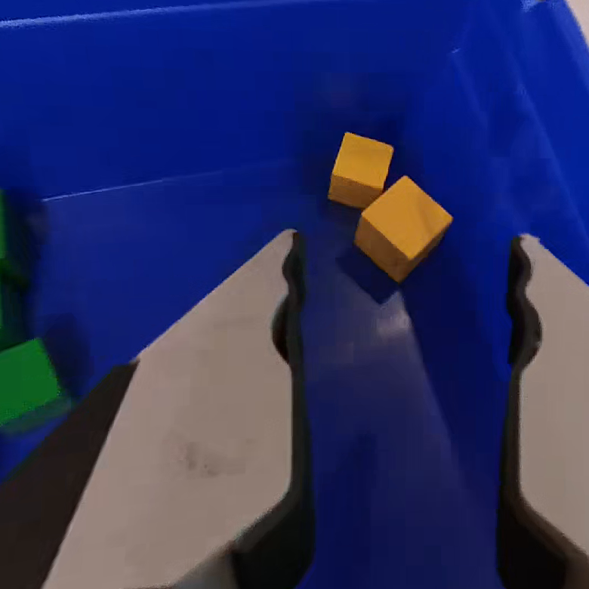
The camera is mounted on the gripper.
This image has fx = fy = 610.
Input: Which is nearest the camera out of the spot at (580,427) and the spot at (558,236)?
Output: spot at (580,427)
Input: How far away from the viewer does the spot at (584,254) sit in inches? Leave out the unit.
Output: 6.4
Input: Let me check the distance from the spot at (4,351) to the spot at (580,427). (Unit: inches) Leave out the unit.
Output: 7.5
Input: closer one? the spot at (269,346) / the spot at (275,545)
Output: spot at (275,545)
